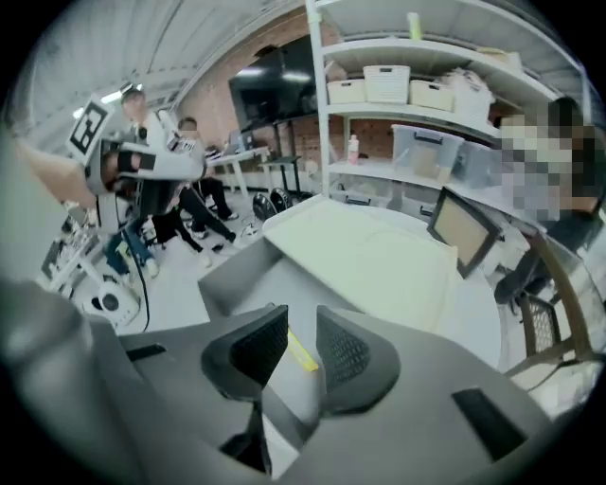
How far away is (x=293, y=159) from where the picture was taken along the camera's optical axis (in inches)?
52.29

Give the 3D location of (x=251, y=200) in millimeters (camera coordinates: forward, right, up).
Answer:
(2250, -872, 670)

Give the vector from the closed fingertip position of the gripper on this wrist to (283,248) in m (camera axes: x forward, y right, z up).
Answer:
(0.081, -0.020, 0.043)

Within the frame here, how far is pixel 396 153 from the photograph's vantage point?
715 millimetres

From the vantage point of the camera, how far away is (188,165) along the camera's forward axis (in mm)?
123

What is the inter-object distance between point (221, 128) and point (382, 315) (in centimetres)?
332.7

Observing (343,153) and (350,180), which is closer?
(350,180)

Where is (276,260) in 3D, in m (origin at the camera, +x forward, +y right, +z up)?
(0.248, -0.048, -0.036)

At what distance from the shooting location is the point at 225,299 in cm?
19.7

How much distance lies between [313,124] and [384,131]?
78.5 centimetres

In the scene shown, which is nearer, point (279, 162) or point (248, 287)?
point (248, 287)

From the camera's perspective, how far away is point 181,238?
102.3 cm

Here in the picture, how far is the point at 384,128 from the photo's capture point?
3.460ft

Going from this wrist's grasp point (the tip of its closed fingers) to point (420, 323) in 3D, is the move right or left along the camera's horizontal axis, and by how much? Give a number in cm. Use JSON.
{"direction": "right", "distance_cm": 10.5}

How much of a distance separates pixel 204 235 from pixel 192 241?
1.841 feet

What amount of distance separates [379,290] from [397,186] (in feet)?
3.732

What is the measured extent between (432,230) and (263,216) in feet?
4.119

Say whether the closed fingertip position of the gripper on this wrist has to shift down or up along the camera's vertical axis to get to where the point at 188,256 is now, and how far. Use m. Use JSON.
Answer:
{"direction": "down", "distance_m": 0.127}

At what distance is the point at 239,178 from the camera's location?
1654 mm

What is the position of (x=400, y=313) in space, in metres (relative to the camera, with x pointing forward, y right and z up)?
(0.103, 0.083, -0.063)

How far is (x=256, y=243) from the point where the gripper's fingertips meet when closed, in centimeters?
13.8

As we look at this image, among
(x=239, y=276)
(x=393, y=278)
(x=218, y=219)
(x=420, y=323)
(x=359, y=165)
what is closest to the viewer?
(x=420, y=323)

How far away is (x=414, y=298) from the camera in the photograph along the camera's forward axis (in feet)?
0.353

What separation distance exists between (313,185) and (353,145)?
632 mm

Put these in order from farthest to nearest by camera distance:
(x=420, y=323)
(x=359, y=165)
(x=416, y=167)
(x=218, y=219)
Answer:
(x=218, y=219) > (x=359, y=165) > (x=416, y=167) > (x=420, y=323)

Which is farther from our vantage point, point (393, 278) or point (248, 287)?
point (248, 287)

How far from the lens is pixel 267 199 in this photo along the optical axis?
1.235 meters
